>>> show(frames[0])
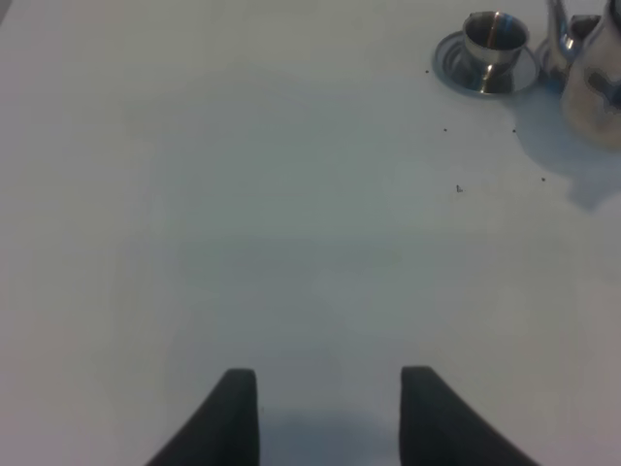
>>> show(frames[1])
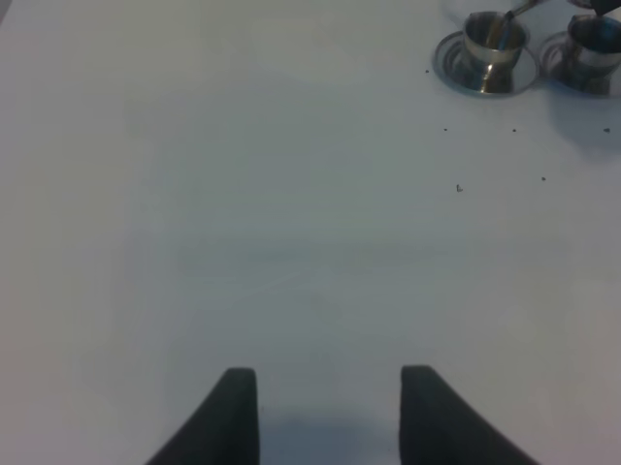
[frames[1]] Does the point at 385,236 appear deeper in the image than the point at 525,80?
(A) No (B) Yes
(A) No
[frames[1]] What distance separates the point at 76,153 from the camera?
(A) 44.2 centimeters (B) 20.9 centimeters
(A) 44.2 centimeters
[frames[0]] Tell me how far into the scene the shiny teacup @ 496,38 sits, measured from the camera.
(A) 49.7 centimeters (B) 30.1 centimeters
(A) 49.7 centimeters
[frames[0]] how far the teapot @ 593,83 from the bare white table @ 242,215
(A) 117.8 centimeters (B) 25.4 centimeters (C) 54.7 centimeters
(B) 25.4 centimeters
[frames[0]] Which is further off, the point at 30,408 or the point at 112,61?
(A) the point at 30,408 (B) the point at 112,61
(B) the point at 112,61
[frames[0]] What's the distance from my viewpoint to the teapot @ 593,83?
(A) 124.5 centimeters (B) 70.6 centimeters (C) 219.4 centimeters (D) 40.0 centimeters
(D) 40.0 centimeters
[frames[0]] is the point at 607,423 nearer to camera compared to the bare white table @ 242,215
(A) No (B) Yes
(B) Yes
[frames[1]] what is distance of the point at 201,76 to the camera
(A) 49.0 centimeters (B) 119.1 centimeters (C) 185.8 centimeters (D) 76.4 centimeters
(A) 49.0 centimeters
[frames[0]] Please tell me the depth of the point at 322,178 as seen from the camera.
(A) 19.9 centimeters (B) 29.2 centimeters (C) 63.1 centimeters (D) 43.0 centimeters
(D) 43.0 centimeters
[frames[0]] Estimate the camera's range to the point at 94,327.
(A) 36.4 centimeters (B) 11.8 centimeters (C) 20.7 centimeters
(A) 36.4 centimeters
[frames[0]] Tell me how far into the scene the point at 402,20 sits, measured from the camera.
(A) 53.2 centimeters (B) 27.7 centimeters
(A) 53.2 centimeters
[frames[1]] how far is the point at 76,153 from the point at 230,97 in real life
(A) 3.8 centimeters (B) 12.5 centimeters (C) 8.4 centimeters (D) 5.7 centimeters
(B) 12.5 centimeters
